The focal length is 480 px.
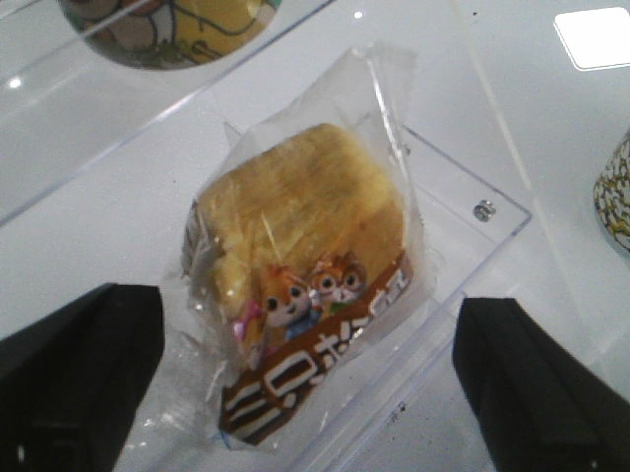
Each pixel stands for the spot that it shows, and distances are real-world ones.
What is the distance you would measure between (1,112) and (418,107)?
345mm

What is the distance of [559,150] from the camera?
1.139 feet

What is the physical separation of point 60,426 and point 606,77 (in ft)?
1.40

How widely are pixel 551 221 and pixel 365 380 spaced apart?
16.1 centimetres

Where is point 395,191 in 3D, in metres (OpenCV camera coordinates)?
(0.022, -0.006, 0.135)

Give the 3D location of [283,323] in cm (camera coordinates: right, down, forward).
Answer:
(-0.8, 2.6, 11.5)

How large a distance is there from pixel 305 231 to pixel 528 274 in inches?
8.81

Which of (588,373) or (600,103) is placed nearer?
(588,373)

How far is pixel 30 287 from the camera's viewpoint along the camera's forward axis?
0.32 meters

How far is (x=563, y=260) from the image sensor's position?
305 mm

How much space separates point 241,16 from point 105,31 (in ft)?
0.12

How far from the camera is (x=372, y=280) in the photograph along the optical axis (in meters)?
0.12

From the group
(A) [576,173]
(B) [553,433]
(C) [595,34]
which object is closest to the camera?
(B) [553,433]

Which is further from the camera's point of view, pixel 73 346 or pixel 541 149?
pixel 541 149

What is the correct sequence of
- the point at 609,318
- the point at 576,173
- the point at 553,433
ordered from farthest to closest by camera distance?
1. the point at 576,173
2. the point at 609,318
3. the point at 553,433

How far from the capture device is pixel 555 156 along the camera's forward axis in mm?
344

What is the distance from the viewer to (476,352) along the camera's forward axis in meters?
0.10

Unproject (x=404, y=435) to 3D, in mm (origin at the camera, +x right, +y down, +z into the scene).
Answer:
(47, 119, 260)

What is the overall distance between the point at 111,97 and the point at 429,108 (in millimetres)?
262

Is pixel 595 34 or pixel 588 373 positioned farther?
pixel 595 34

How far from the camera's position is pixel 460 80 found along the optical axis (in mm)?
390

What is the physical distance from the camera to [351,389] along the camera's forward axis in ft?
0.90

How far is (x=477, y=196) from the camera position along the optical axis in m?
0.33
